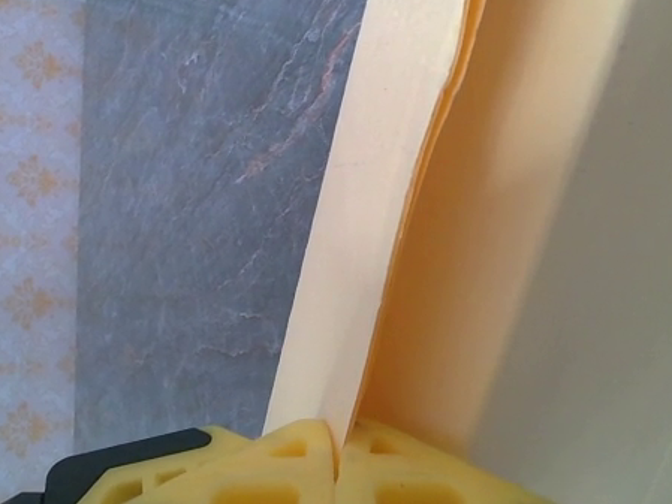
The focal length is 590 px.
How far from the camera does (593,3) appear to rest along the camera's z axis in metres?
0.077

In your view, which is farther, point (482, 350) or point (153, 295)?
point (153, 295)

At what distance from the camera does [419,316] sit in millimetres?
94

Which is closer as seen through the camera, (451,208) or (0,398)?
(451,208)

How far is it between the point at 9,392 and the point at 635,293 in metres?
0.697

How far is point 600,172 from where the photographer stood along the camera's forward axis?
0.084 meters

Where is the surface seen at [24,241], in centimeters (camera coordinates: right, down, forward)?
(-35.7, -1.2, 66.8)

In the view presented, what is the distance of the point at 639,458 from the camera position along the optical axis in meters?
0.129

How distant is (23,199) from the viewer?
0.669 m

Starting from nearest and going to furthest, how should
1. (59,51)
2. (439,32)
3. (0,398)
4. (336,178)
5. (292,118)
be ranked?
(439,32) < (336,178) < (292,118) < (0,398) < (59,51)

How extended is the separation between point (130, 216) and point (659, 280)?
45.7 centimetres

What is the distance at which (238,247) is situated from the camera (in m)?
0.345

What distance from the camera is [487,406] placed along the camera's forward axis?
9.0cm

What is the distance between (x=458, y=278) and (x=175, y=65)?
1.298 ft

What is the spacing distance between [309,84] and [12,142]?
20.46 inches

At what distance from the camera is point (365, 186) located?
9.5cm

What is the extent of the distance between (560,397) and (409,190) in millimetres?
46

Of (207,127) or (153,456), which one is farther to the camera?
(207,127)

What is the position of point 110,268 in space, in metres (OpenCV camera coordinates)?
(-0.209, 0.015, 0.541)

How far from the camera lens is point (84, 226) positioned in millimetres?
611

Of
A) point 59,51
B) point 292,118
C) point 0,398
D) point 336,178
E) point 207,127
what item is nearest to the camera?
point 336,178

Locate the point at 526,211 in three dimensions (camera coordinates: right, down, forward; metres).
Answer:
(0.027, -0.006, 0.084)

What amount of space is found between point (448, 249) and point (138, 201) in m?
0.435
